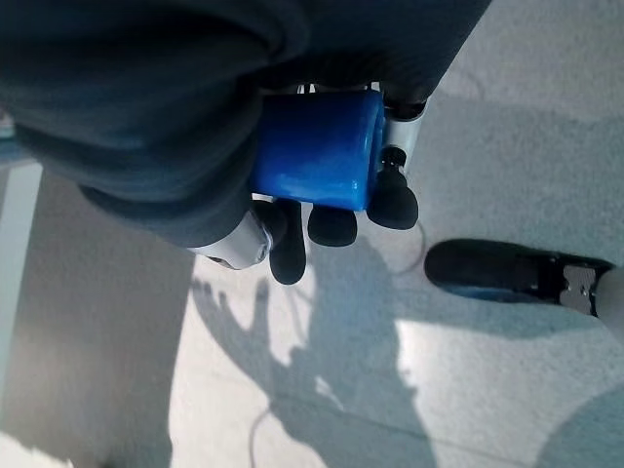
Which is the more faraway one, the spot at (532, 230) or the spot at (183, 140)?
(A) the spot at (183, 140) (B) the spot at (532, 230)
B
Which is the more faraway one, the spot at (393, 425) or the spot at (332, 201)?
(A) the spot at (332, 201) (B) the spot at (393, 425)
B
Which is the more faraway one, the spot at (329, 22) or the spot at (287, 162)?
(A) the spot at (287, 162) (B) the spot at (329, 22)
A
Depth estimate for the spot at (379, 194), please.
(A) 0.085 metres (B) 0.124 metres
B
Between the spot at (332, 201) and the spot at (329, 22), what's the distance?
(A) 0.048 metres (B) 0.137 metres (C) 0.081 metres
A
